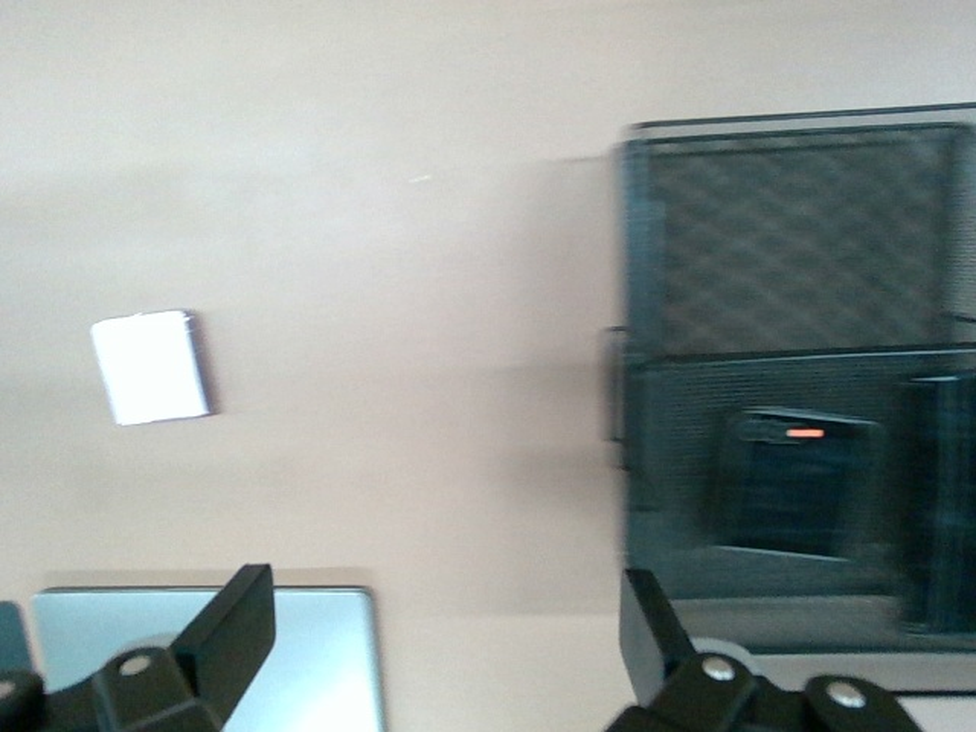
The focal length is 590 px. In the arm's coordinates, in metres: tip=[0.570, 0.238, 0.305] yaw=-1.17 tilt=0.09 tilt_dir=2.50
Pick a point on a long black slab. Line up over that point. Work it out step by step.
Long black slab: at (931, 505)
Going straight down, the gripper lands at: (503, 381)
Error right in the image ≈ 0.243 m
Error up in the image ≈ -0.045 m
Image right, in the arm's axes = (cos(yaw), sin(yaw)) = (cos(-1.17), sin(-1.17)) = (0.390, -0.921)
Image up, in the arm's axes = (-sin(yaw), cos(yaw)) = (0.921, 0.390)
Move = error right · image right + error up · image up = 0.243 · (0.390, -0.921) + (-0.045) · (0.921, 0.390) = (0.053, -0.241) m
New position = tip + move = (0.570, 0.238) + (0.053, -0.241) = (0.623, -0.003) m
Length of the move = √(0.053² + (-0.241)²) = 0.247 m
Lined up to begin with (within 0.02 m)? 0.247 ≥ 0.02, so no
